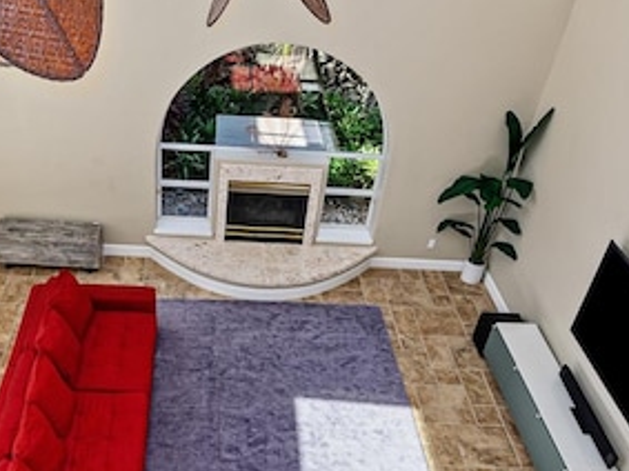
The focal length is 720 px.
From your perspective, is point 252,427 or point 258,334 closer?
point 252,427

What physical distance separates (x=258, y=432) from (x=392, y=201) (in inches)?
115

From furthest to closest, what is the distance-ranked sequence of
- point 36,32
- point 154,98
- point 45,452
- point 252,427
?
point 154,98
point 252,427
point 45,452
point 36,32

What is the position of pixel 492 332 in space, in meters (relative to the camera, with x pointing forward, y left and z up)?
(6.54, -1.52, -0.87)

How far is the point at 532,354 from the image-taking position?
6271 millimetres

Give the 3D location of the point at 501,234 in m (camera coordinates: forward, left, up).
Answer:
(7.63, -1.83, -0.02)

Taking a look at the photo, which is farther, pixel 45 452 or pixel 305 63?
pixel 305 63

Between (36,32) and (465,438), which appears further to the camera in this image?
(465,438)

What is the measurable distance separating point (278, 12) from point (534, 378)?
12.3ft

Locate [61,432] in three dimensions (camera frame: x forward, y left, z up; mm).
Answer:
(4656, 1741, -1348)

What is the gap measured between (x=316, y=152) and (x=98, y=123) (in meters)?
2.14

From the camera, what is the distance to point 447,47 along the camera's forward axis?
681 cm

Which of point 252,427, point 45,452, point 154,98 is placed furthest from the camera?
point 154,98

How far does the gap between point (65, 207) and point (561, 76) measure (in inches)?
187

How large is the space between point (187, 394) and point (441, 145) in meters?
3.41

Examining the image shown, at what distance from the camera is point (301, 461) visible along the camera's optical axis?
5.48m

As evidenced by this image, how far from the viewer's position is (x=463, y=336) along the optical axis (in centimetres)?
712

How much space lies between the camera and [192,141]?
7250 mm

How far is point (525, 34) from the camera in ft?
22.4

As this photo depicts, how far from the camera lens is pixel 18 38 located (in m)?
1.63

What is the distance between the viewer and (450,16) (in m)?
6.68

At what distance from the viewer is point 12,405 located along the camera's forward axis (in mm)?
4497

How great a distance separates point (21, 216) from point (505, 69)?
4832 millimetres
